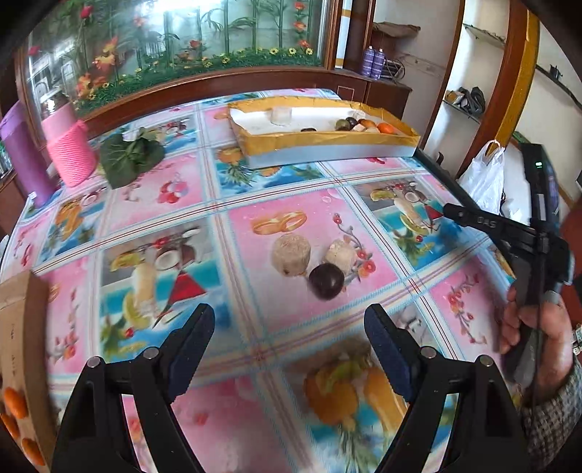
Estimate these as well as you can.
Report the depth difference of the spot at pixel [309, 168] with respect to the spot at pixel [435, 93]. Around -68.1 centimetres
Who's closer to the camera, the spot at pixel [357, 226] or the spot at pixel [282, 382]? The spot at pixel [282, 382]
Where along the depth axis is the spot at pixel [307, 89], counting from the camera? Around 45.5 centimetres
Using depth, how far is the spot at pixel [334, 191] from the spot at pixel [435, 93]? Around 145.0 centimetres
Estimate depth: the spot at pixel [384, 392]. Around 12.4 centimetres
